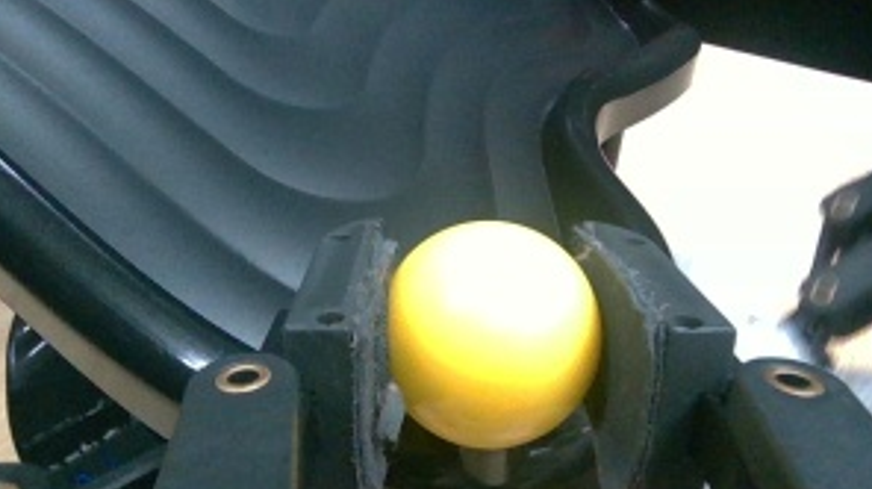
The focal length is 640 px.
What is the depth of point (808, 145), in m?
0.41
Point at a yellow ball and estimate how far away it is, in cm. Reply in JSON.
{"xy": [493, 310], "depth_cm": 8.5}
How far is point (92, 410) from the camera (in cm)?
24.0
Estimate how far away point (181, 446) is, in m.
0.06
